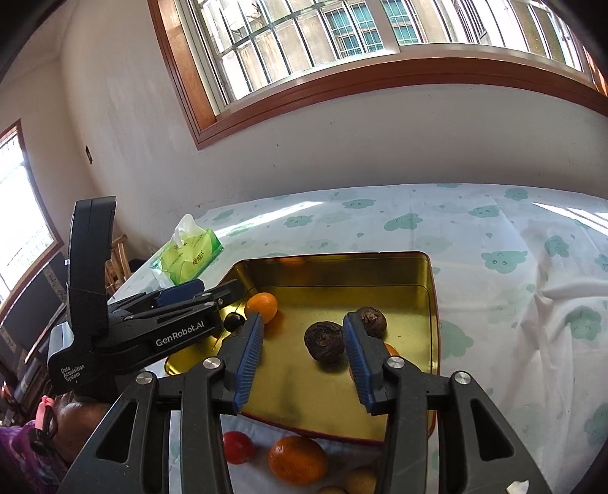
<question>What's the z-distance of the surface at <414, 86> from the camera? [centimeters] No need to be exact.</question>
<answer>38 cm.</answer>
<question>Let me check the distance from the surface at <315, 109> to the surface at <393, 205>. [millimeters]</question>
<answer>356 mm.</answer>
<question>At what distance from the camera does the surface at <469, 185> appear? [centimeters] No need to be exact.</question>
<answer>38 cm.</answer>
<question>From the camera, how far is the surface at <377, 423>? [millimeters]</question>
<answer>141 mm.</answer>
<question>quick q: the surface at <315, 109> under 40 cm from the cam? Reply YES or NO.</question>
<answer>NO.</answer>
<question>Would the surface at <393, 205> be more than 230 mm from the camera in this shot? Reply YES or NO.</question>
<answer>YES.</answer>
